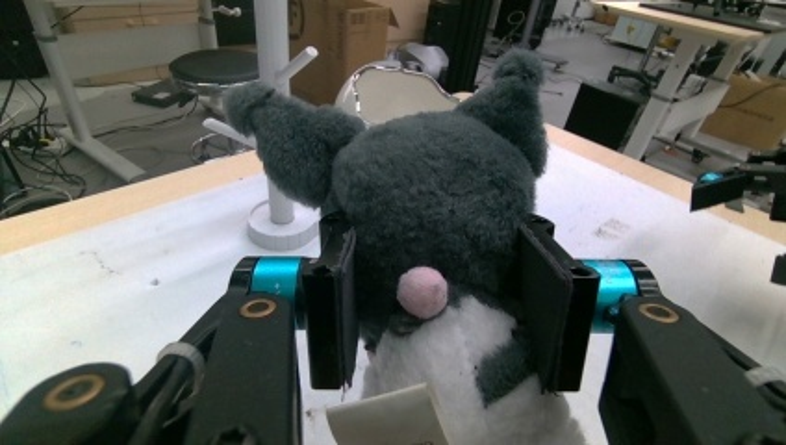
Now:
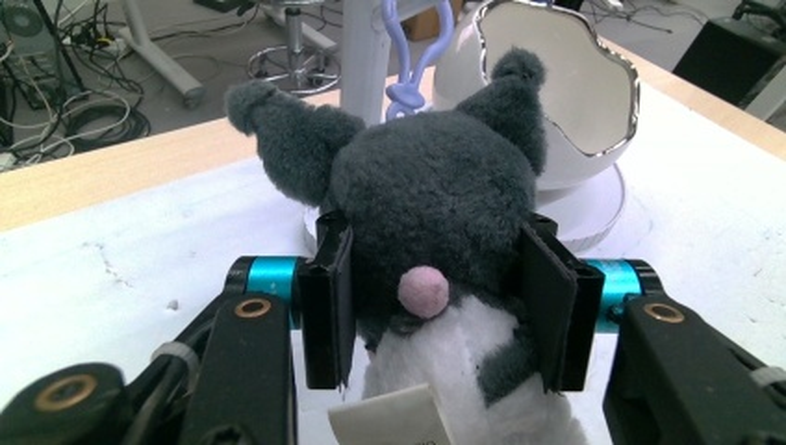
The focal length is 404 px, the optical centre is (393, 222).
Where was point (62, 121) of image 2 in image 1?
out of view
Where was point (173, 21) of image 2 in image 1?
[114, 119]
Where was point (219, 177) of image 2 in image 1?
[181, 204]
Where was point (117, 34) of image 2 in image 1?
[57, 134]
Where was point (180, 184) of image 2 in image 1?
[151, 211]
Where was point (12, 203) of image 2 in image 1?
[14, 237]
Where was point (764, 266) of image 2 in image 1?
[578, 226]
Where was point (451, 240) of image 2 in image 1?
moved
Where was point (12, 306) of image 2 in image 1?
[31, 293]
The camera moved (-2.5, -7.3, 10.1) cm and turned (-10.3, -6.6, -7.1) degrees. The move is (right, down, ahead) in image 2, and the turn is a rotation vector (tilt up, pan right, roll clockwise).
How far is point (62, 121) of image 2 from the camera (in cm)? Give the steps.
Same point in image 1: out of view, so can't triangulate
Depth ≈ 120.8 cm
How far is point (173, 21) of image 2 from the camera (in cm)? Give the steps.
Same point in image 1: (114, 119)
Lens distortion: small
Without the rotation = (114, 119) rotated by (10.3, 6.6, 7.1) degrees = (180, 16)
Parallax in x = 180 − 173 = 7 px, too small to triangulate
Depth ≈ 169.7 cm
